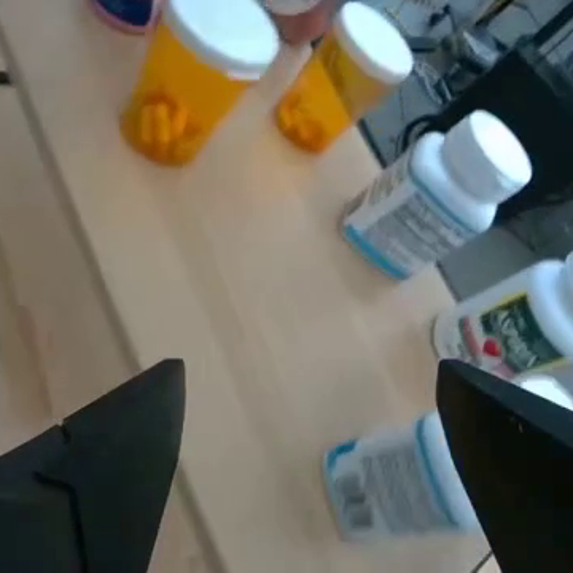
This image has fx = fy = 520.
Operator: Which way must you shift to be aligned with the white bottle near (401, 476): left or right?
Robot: right
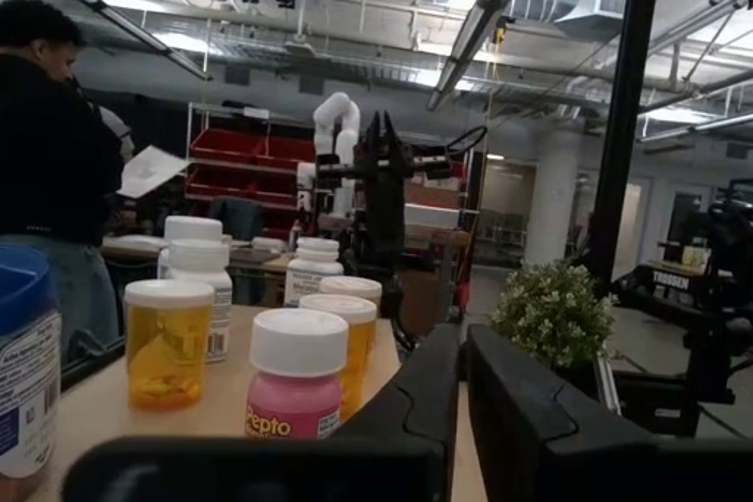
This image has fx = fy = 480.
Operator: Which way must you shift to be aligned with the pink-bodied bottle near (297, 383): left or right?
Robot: left
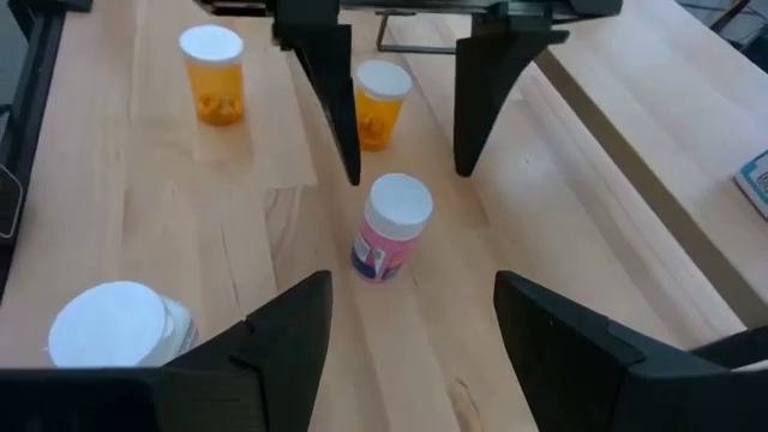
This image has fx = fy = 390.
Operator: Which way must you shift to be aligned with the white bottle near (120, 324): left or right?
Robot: left
